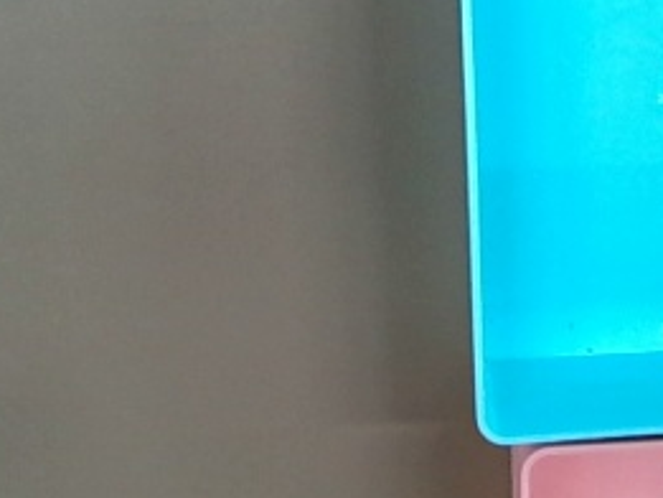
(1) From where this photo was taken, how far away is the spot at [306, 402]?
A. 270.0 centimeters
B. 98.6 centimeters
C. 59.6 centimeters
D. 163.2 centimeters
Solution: C
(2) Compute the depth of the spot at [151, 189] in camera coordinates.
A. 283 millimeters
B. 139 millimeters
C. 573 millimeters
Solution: C
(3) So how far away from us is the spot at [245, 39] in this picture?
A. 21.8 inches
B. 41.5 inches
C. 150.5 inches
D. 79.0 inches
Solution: A
